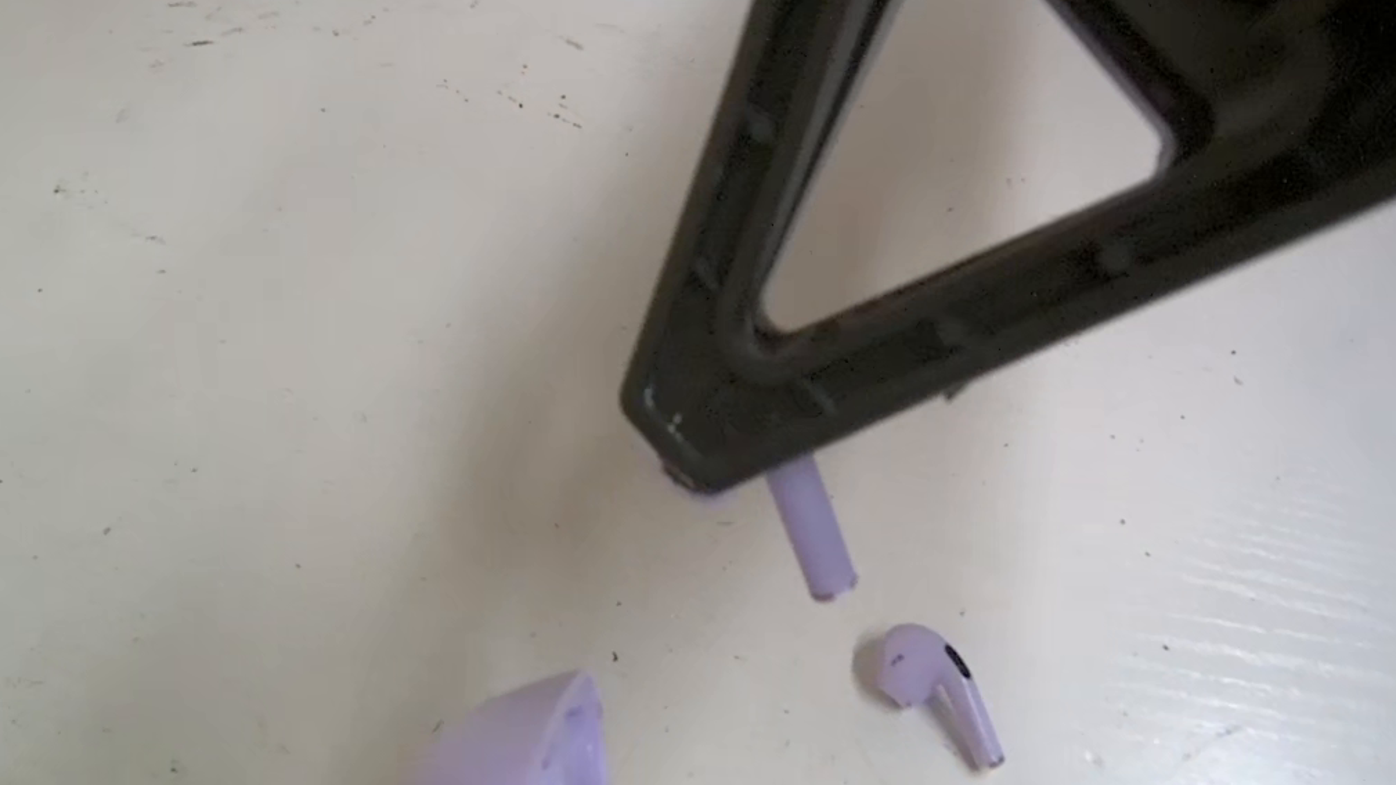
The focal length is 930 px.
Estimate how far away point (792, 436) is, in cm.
9.2
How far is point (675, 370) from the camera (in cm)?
9.6
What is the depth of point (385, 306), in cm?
28.4
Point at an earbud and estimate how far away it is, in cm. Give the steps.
Pixel: (913, 659)
Endpoints: (879, 643), (993, 726)
Span in the image = √((993 - 879)² + (726 - 643)²) = 141 px
Real span ≈ 2.8 cm
Depth = focal length · real span / span in the image = 930 · 2.8 / 141 = 18.5 cm
